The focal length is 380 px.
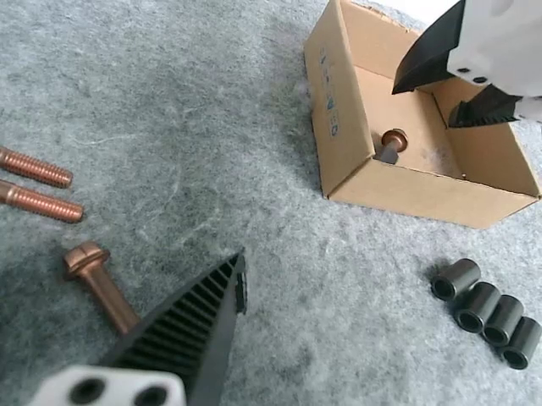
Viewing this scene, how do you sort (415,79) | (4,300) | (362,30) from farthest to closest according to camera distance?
(362,30) → (415,79) → (4,300)

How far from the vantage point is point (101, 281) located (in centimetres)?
16.2

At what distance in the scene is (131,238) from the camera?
0.186 metres

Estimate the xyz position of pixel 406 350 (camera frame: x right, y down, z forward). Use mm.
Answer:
(78, 86, 222)

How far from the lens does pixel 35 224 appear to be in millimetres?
172

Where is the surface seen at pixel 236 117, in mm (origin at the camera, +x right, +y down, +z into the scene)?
(-23, -58, 259)

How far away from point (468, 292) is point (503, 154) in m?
0.117

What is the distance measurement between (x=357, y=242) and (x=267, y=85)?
0.136 metres

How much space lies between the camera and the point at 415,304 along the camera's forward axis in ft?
0.797

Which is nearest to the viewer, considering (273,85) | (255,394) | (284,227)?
(255,394)

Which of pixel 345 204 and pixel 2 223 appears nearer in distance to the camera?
pixel 2 223

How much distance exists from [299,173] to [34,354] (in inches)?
6.85

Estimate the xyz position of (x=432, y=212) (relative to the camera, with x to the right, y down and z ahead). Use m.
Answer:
(0.117, 0.007, 0.279)

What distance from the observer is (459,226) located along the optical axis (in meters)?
0.301

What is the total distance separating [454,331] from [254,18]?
285 mm

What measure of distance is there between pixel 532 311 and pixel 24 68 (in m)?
0.373

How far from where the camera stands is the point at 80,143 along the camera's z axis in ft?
0.658

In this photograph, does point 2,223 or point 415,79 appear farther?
point 415,79

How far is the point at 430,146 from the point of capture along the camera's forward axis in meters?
0.338

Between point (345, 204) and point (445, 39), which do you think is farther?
point (345, 204)

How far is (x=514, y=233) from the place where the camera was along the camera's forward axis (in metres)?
0.328

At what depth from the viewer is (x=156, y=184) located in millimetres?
207

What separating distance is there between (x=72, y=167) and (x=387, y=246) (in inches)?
7.69
